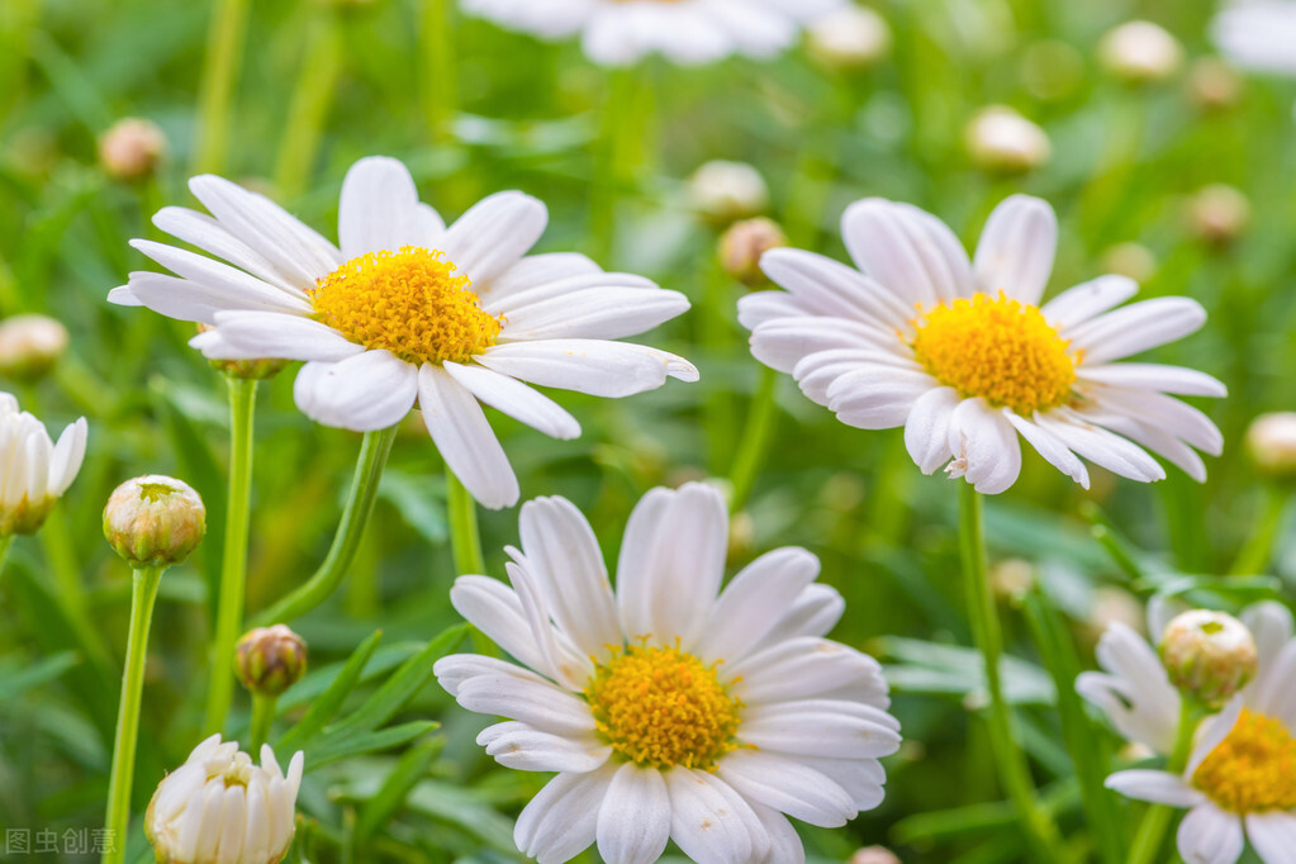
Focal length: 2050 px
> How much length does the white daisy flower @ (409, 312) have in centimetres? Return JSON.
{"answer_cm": 4.2}
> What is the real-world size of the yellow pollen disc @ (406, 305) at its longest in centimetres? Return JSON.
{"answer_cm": 1.4}
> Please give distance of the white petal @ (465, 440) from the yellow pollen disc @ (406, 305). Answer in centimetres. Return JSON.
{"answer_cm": 1.3}
